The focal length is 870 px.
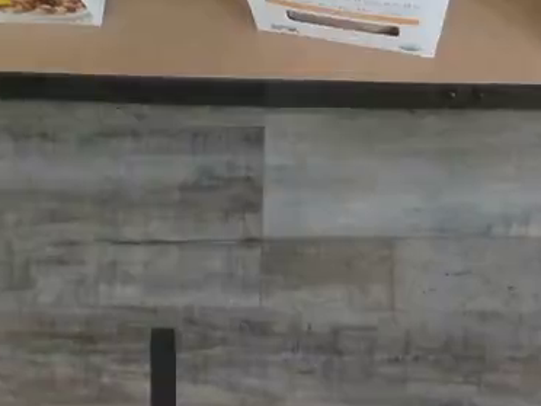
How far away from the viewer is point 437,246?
0.630m

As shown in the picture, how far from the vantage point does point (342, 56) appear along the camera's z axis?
585 millimetres

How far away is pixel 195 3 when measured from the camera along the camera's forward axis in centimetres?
60.0

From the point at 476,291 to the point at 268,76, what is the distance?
0.212 metres

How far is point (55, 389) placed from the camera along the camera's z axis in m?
0.646

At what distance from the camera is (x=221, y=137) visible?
66.2 cm

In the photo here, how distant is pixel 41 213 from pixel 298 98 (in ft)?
0.690

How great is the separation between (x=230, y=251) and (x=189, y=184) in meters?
0.059

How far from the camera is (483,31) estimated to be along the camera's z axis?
22.75 inches

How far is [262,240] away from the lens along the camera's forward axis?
0.645 metres

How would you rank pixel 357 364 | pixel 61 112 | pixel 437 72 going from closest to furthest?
pixel 437 72 < pixel 357 364 < pixel 61 112

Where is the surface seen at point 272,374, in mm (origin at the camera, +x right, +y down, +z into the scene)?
(1, 124, 629)

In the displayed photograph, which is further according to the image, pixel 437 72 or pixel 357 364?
pixel 357 364

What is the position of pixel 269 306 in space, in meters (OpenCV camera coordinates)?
(-0.001, 0.075, 0.637)

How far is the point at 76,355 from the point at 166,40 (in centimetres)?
23.7

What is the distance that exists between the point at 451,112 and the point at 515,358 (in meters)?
0.185

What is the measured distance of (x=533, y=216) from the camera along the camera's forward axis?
24.63 inches

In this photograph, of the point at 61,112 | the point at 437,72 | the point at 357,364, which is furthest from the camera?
the point at 61,112

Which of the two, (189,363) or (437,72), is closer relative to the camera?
(437,72)

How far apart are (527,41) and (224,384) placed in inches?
12.44

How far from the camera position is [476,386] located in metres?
0.611

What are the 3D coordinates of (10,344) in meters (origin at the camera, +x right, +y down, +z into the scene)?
(-0.191, 0.104, 0.654)
